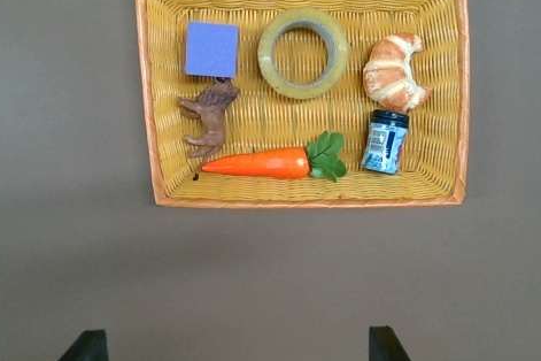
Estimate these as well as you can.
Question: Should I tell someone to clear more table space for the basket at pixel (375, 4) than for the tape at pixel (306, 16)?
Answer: yes

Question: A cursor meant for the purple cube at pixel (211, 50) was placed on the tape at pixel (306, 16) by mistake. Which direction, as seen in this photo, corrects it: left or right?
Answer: left

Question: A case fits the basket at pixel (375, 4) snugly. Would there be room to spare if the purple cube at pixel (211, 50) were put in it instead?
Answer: yes

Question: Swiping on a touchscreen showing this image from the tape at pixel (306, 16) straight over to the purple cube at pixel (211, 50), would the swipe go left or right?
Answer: left

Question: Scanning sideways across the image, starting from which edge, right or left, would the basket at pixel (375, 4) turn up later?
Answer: left

